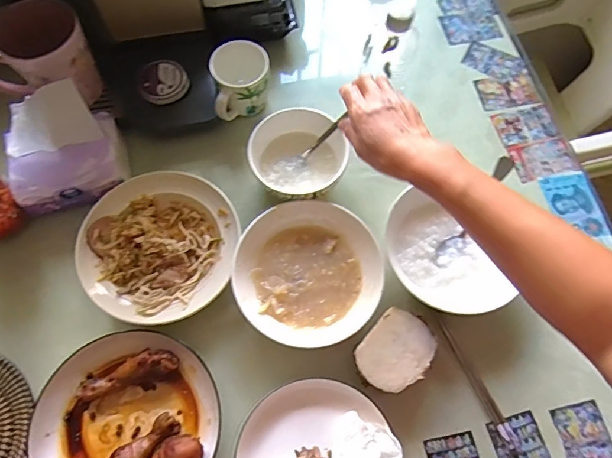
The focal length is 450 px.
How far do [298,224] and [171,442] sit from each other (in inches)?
11.38

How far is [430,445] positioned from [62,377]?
17.11 inches

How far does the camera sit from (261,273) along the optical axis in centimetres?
56.9

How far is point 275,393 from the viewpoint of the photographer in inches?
20.26

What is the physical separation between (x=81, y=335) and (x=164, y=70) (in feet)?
1.24

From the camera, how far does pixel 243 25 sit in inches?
27.37

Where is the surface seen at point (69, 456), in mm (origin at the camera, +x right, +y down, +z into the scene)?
(-262, 252, 499)

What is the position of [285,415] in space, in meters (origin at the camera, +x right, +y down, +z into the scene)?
(-0.023, 0.212, 0.511)

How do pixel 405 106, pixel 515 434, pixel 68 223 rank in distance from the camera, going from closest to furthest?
pixel 405 106, pixel 515 434, pixel 68 223

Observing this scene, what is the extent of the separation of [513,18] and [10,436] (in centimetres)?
125.6

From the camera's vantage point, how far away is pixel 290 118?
24.25 inches

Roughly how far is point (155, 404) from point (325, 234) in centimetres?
28.8

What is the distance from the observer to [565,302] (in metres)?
0.36

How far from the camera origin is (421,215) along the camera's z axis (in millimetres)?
600

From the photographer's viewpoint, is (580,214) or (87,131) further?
(580,214)

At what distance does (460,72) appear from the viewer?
0.73m

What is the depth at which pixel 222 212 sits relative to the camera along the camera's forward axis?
0.58 meters

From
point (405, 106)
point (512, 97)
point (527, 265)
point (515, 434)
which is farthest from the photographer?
point (512, 97)

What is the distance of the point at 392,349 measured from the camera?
51.5 centimetres

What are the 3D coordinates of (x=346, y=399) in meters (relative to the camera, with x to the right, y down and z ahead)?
(0.046, 0.193, 0.510)

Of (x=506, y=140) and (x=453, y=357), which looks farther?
(x=506, y=140)

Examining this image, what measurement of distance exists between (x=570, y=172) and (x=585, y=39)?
0.55 metres

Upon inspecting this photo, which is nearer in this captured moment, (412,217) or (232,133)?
(412,217)
